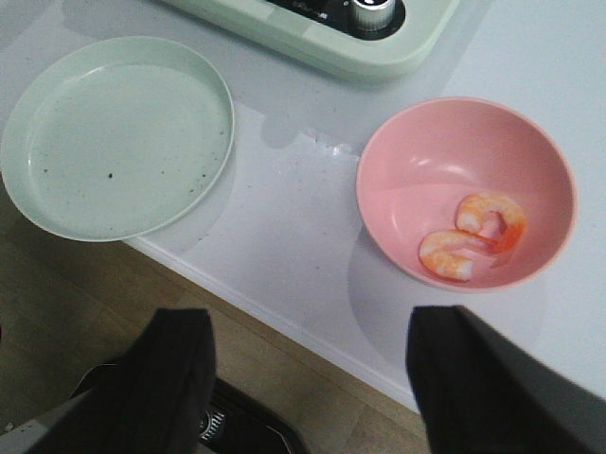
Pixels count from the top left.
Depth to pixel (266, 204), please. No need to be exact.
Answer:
36 cm
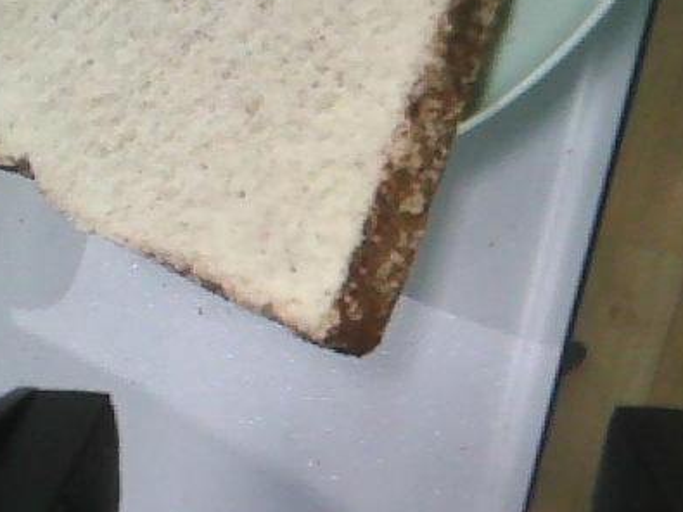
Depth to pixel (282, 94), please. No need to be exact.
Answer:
18 cm
